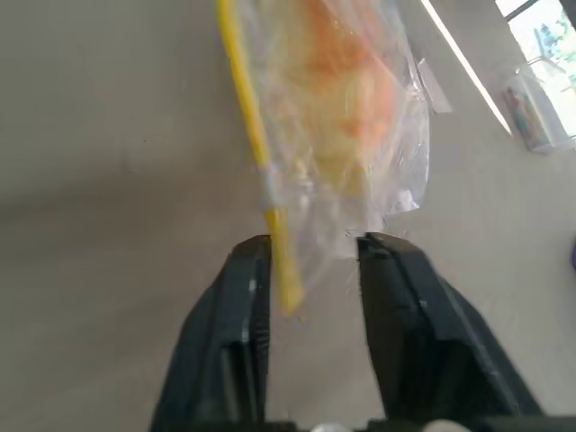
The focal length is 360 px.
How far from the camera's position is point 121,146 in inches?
4.66

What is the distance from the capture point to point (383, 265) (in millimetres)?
76

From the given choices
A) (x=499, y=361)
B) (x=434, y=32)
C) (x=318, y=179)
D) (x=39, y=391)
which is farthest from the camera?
(x=434, y=32)

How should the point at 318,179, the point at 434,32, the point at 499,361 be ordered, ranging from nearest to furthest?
the point at 499,361, the point at 318,179, the point at 434,32

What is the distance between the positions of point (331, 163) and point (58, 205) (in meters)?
0.084

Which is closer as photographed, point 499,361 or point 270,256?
point 499,361

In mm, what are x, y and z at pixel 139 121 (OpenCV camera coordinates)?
(-52, -35, 125)

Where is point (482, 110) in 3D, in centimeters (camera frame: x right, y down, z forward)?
(20.0, -10.9, 35.1)

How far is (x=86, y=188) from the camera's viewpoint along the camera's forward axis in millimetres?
108

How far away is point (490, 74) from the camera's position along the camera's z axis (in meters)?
0.404

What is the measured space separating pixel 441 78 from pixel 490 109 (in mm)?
90

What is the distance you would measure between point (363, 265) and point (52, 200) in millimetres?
90

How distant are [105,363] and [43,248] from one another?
0.118ft

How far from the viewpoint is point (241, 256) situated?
7.9 cm

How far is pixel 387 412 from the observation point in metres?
0.074

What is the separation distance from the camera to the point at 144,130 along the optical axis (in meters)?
0.125

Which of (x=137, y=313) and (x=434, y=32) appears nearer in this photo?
(x=137, y=313)

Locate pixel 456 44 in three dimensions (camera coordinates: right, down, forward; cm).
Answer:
(18.4, -18.5, 37.1)

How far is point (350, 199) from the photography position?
4.50 inches

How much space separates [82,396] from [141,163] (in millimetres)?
72

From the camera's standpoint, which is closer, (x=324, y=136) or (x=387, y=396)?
(x=387, y=396)

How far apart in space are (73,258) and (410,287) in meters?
0.090

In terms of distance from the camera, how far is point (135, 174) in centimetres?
11.8
